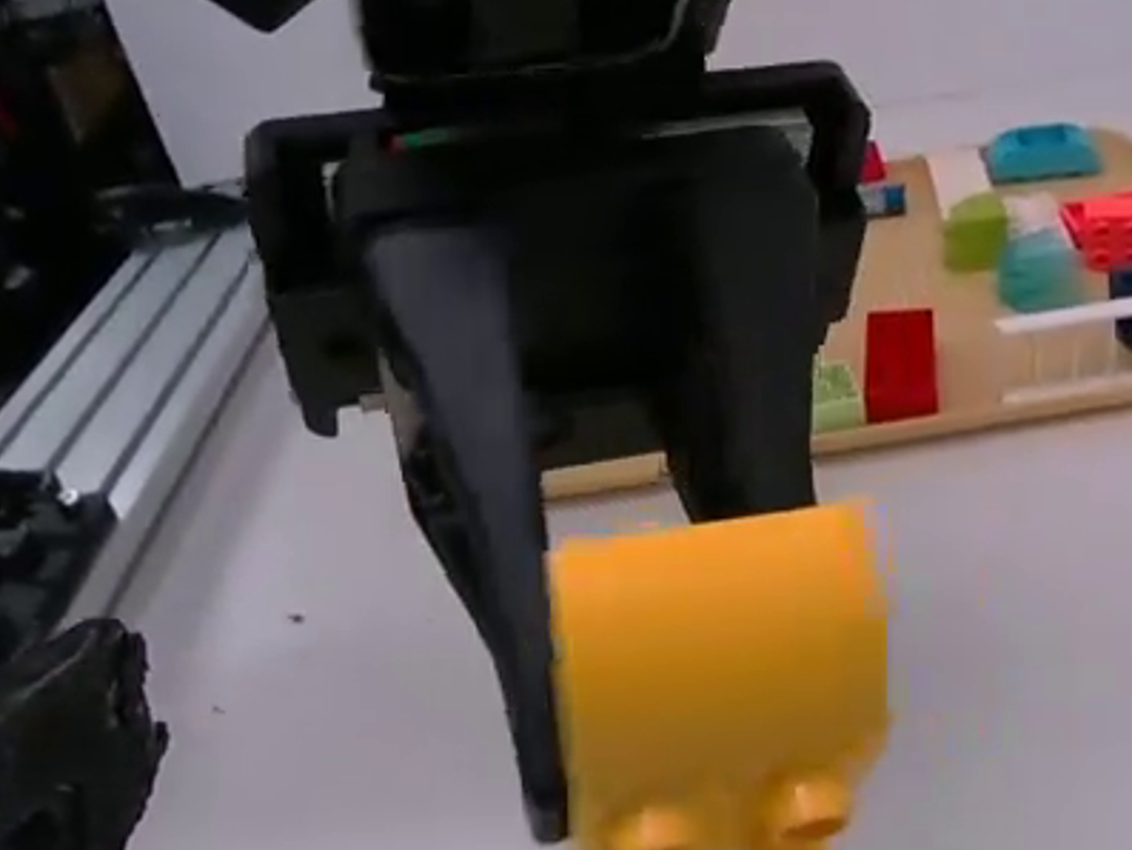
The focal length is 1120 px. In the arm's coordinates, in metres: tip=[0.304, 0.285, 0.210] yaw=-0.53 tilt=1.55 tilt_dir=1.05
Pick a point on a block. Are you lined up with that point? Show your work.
Block: pixel (722, 668)
Going straight down, the gripper lands at: (702, 806)
Gap right in the picture: about 0.004 m
Gap up in the picture: about 0.008 m
Picture right, in the arm's axes = (cos(yaw), sin(yaw)) = (cos(-0.53), sin(-0.53)) = (0.863, -0.506)
Picture up, in the arm's axes = (-sin(yaw), cos(yaw)) = (0.506, 0.863)
Move = gap right * picture right + gap up * picture up = 0.004 * (0.863, -0.506) + 0.008 * (0.506, 0.863) = (0.008, 0.005) m
New position = tip + move = (0.304, 0.285) + (0.008, 0.005) = (0.312, 0.290) m
Distance to move = sqrt(0.008^2 + 0.005^2) = 0.009 m
Lined up (within 0.02 m)? 0.009 < 0.02, so yes
